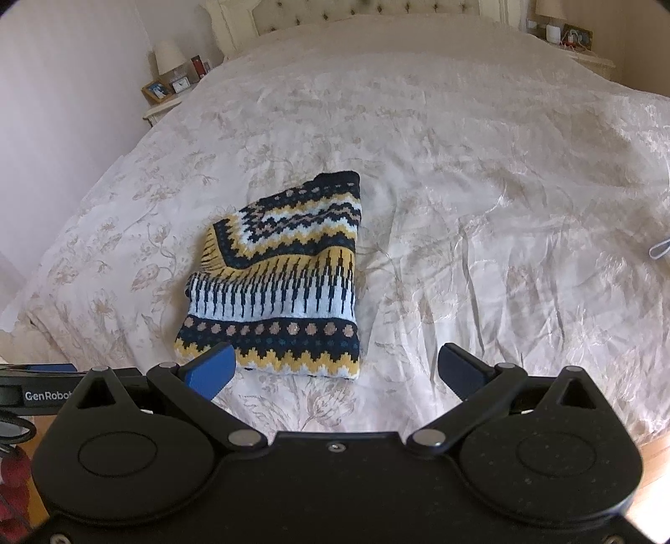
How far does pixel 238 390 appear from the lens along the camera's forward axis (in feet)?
0.98

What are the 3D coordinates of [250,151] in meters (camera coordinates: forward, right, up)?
(0.585, -0.184, 0.264)

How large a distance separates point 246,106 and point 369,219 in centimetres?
64.7

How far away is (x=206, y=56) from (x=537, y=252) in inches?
74.12

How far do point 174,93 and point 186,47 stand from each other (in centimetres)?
30.1

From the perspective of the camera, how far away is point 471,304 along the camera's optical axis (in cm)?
28.9

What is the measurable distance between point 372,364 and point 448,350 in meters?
0.17

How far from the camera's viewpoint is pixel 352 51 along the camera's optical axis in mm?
926

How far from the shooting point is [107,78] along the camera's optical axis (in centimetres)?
113.8

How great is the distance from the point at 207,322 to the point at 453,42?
1161 millimetres

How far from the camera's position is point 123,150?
4.559 feet

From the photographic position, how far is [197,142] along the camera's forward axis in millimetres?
701

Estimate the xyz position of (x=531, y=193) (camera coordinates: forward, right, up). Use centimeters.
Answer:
(36.2, 26.5, 12.0)

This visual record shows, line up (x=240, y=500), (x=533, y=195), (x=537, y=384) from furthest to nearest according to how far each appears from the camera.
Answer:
(x=533, y=195) → (x=537, y=384) → (x=240, y=500)

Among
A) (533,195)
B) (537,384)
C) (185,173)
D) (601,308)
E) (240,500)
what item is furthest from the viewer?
(185,173)

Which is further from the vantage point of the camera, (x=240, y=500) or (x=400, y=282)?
(x=400, y=282)

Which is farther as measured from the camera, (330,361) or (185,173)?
(185,173)

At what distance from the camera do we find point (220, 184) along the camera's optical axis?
1.750 ft

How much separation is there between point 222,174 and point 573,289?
59.9cm

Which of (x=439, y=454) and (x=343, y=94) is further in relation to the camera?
(x=343, y=94)

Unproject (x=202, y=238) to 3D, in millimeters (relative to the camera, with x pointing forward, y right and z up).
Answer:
(447, -212, 64)

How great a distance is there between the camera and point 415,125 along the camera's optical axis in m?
0.52

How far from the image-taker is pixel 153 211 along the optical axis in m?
0.54
